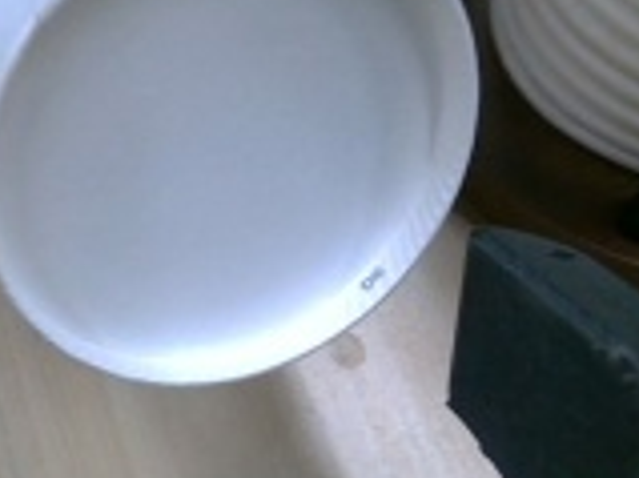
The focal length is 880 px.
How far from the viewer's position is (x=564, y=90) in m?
0.161

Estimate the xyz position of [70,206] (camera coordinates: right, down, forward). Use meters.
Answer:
(-0.024, -0.003, 0.082)

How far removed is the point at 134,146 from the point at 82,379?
8.1 cm

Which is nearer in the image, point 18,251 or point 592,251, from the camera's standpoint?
point 18,251

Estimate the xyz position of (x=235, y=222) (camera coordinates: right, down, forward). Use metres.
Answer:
(-0.009, -0.002, 0.092)

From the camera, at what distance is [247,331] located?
98 millimetres

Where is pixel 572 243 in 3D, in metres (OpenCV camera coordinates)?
(0.041, 0.001, 0.159)

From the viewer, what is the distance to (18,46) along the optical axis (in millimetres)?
71

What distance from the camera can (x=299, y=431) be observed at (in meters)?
0.152

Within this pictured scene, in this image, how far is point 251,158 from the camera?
8.9 cm

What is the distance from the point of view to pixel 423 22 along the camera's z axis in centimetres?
8.9

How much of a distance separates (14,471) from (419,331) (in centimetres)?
7.5

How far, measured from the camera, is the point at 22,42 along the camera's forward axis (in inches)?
2.78

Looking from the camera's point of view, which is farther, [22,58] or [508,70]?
[508,70]

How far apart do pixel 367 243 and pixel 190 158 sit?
2.4 cm

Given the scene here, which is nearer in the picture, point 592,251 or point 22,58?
point 22,58

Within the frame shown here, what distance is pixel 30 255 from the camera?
0.081 meters

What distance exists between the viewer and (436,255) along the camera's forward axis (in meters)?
0.169

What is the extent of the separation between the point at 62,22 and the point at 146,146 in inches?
0.62
